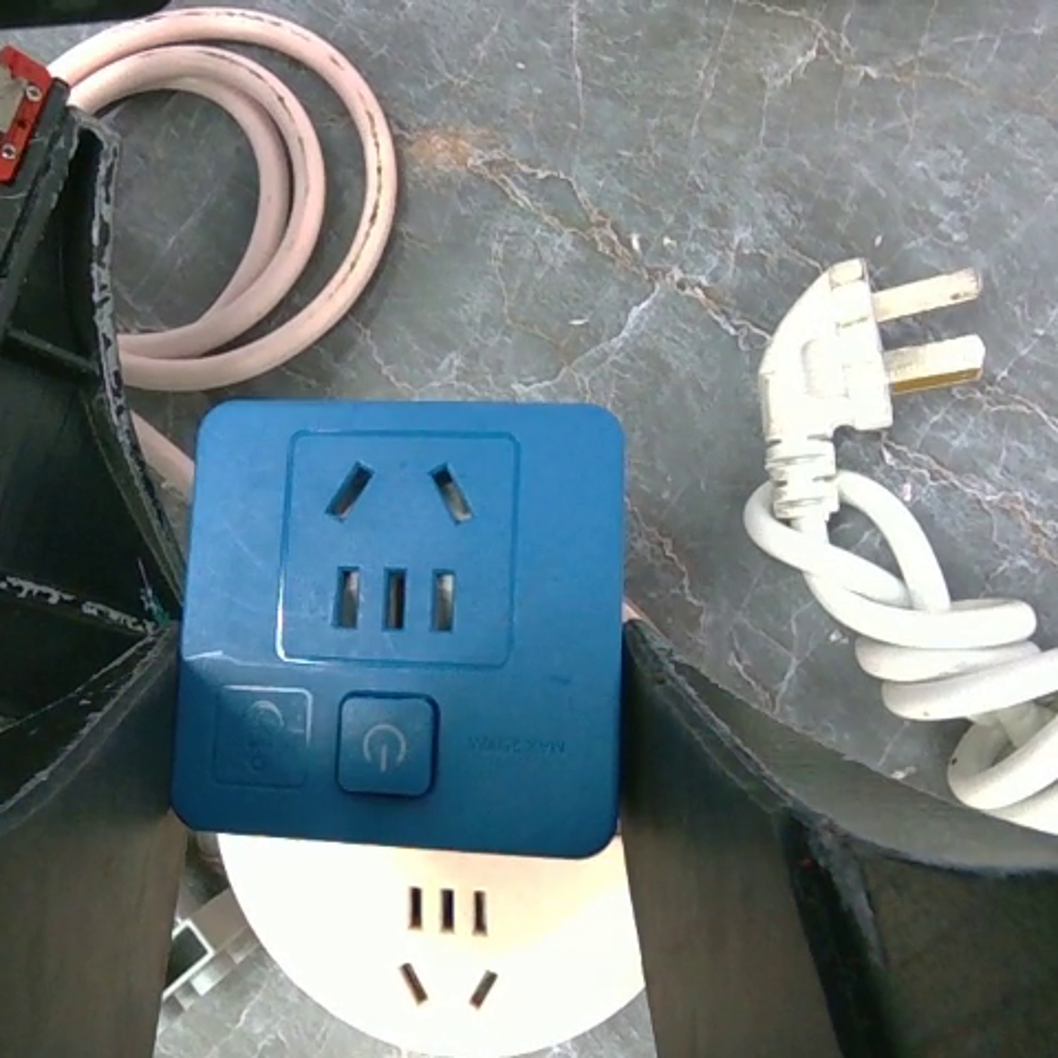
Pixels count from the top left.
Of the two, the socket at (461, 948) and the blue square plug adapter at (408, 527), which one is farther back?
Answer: the socket
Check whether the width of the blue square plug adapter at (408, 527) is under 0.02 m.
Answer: no
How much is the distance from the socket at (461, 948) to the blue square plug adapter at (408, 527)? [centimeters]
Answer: 9.6 cm
